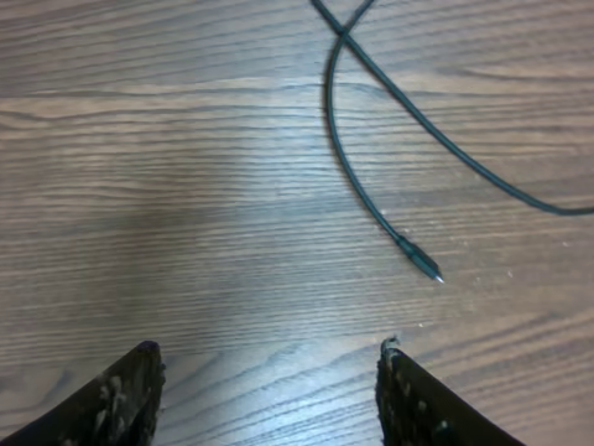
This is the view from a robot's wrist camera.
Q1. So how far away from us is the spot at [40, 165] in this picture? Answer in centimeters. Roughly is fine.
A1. 22

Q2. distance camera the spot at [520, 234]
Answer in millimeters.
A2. 272

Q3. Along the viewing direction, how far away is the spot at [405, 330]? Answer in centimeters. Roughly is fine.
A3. 27

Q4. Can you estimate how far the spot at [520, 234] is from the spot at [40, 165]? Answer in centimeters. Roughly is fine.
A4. 30

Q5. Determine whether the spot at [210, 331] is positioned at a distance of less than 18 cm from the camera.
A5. no

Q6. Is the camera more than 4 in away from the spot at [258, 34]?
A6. yes

